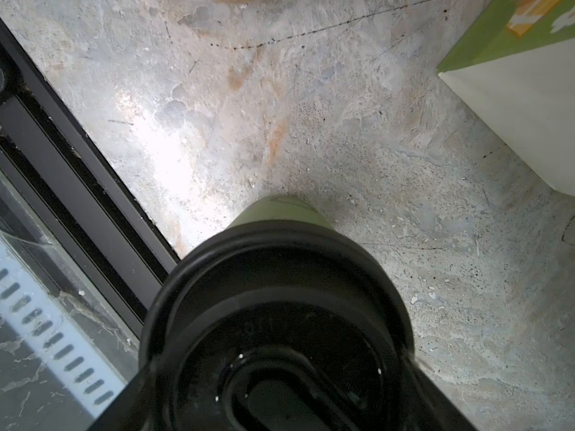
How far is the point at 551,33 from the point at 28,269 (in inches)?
12.03

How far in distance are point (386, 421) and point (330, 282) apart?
0.040m

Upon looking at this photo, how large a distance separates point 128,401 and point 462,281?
0.715 ft

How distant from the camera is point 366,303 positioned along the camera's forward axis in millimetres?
89

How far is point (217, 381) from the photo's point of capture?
0.085 metres

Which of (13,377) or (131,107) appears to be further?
(13,377)

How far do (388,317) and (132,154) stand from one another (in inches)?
6.91

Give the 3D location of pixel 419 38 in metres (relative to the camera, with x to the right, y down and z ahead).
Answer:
(0.078, -0.099, 0.183)

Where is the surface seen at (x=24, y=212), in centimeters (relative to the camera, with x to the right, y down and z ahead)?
(-17.5, -0.2, 20.0)

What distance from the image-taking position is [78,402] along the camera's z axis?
0.236m

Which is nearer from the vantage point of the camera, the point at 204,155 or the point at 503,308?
the point at 204,155

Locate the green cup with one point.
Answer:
(278, 215)

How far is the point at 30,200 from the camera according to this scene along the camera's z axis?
0.654 feet

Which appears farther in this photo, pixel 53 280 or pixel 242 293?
pixel 53 280

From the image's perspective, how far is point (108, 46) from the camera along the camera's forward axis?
0.588 feet

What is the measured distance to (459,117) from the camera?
19.5 cm

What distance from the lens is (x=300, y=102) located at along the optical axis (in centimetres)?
19.0

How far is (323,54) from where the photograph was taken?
18.4cm
